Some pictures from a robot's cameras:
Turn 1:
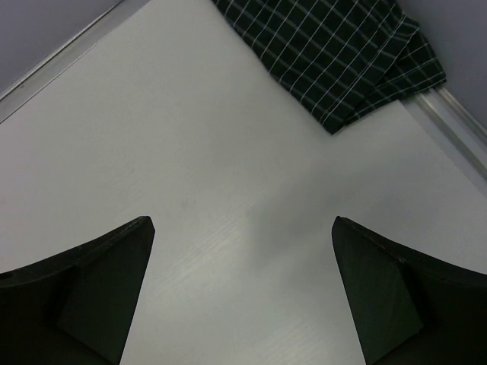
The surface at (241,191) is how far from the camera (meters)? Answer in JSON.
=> {"answer_m": 0.315}
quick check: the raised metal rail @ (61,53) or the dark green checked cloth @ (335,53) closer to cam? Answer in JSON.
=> {"answer": "dark green checked cloth"}
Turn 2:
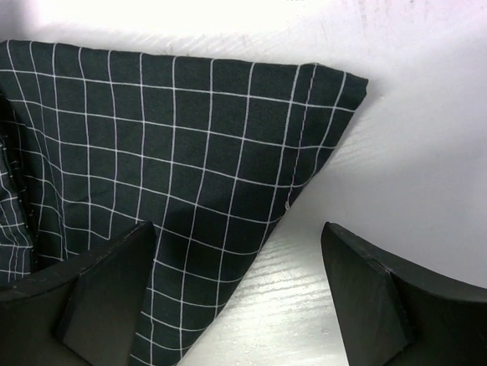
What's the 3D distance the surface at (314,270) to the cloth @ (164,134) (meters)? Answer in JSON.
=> {"answer_m": 0.095}
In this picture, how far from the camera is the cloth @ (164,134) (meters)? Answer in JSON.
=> {"answer_m": 0.152}
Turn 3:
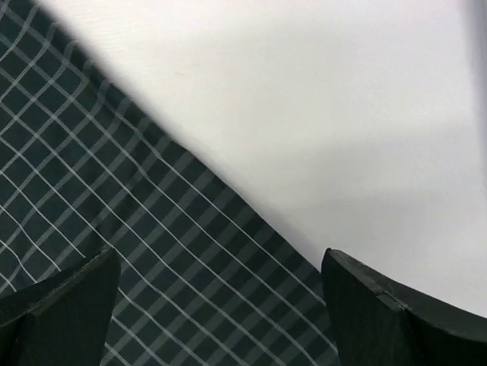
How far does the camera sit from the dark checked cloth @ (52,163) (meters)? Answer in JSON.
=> {"answer_m": 0.234}
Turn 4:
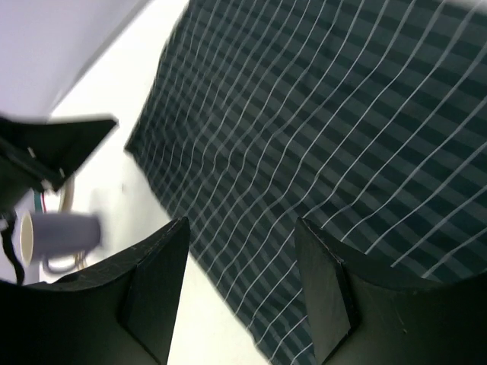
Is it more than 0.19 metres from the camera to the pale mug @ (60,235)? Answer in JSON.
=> {"answer": true}
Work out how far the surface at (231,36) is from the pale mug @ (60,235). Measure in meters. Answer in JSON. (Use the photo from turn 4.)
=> {"answer_m": 0.388}
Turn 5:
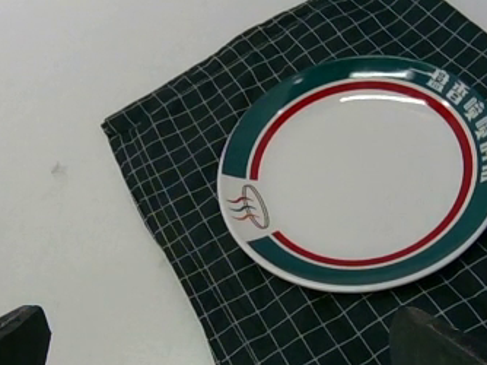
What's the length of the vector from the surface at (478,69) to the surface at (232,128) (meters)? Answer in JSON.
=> {"answer_m": 0.194}
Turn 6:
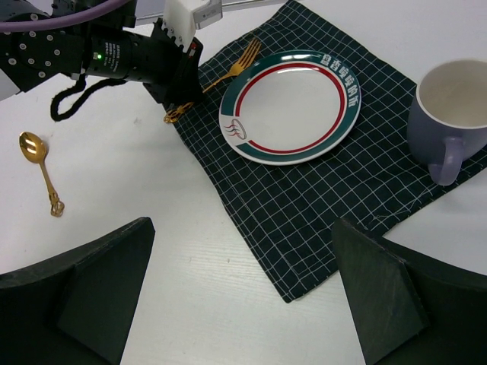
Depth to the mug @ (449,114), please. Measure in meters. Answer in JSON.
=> {"answer_m": 0.335}
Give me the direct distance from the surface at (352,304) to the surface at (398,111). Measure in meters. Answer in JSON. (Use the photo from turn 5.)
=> {"answer_m": 0.158}
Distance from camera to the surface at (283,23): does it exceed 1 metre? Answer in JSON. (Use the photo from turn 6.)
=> {"answer": false}
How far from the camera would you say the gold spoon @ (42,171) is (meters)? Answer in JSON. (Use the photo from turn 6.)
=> {"answer_m": 0.540}
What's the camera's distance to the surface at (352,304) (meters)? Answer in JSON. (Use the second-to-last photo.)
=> {"answer_m": 0.370}
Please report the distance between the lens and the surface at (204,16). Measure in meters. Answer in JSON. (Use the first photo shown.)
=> {"answer_m": 0.349}
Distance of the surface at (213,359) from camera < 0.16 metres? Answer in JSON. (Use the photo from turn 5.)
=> {"answer": false}
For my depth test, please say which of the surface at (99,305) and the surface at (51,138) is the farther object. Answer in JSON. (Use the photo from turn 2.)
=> {"answer": "surface at (51,138)"}
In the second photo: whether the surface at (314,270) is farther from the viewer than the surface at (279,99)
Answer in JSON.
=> {"answer": true}
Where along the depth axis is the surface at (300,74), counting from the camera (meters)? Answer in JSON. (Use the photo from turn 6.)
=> {"answer_m": 0.455}
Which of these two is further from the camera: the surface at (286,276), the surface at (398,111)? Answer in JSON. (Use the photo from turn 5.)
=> {"answer": "surface at (398,111)"}
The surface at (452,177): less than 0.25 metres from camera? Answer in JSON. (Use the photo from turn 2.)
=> {"answer": true}
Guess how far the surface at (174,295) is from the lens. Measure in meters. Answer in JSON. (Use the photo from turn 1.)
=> {"answer_m": 0.312}
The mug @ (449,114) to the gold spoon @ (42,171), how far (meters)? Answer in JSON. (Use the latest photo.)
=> {"answer_m": 0.634}
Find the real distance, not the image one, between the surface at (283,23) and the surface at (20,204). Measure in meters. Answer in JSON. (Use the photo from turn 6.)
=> {"answer_m": 0.560}
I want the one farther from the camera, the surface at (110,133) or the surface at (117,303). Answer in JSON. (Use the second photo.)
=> {"answer": "surface at (110,133)"}
